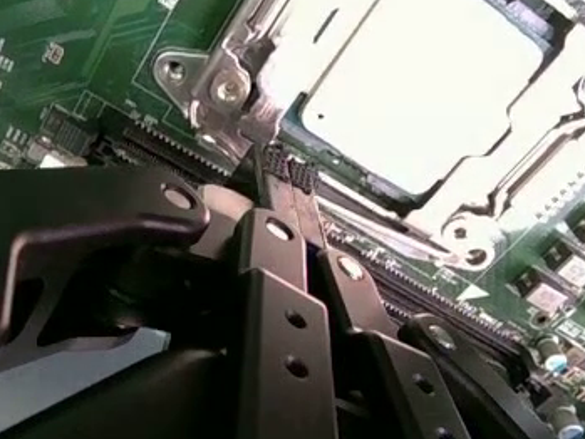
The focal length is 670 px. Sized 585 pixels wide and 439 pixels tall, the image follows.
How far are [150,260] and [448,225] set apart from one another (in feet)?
0.29

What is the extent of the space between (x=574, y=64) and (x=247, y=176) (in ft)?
0.25

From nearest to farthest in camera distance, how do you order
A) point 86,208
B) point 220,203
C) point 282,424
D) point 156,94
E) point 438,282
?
point 282,424
point 86,208
point 220,203
point 156,94
point 438,282

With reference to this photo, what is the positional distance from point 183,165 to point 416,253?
0.220 feet

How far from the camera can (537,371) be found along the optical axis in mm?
197

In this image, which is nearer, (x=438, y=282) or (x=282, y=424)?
(x=282, y=424)

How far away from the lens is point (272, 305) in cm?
9.8

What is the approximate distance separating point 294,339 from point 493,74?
0.09 m

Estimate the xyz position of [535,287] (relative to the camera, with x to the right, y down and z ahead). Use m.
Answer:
(0.065, 0.019, 0.186)

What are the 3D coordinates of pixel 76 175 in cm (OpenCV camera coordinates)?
(-3.5, -0.7, 10.5)

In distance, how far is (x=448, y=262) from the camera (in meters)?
0.19

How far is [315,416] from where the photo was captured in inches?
3.17

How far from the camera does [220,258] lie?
118mm

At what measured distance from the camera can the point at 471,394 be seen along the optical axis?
0.12 meters

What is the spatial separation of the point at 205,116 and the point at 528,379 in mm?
119

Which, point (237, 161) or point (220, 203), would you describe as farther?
point (237, 161)

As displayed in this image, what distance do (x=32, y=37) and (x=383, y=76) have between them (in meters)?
0.08

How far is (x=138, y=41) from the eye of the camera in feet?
0.50

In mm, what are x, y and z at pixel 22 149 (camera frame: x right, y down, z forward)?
(-68, -18, 164)

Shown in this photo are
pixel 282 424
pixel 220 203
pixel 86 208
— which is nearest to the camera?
pixel 282 424

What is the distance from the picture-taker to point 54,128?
147 millimetres

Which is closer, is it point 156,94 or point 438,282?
point 156,94

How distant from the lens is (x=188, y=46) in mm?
154
